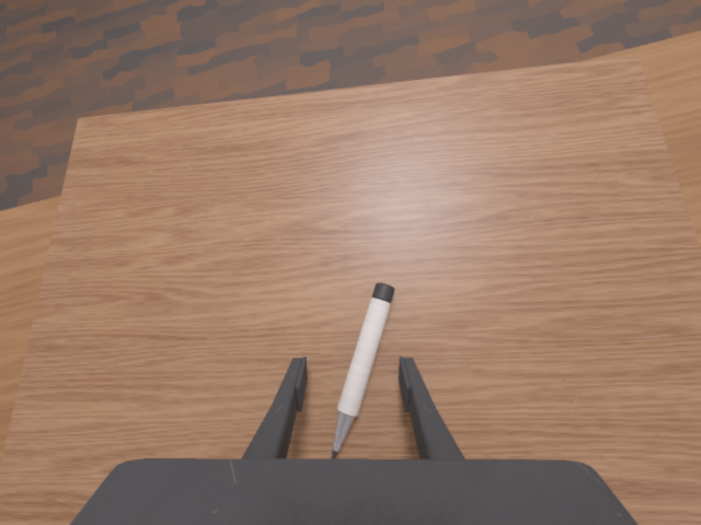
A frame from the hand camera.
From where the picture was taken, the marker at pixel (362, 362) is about sixteen centimetres away.
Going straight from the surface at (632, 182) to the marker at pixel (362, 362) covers nineteen centimetres.
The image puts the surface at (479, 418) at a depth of sixteen centimetres.
